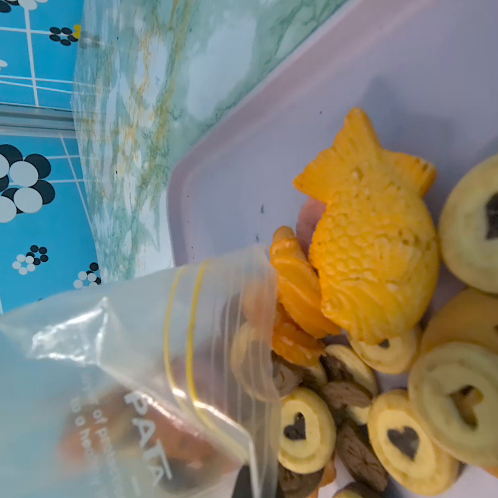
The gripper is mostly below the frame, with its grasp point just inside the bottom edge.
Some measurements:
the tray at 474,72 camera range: 9cm
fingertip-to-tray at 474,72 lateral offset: Right 6cm
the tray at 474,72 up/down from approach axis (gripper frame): Up 10cm
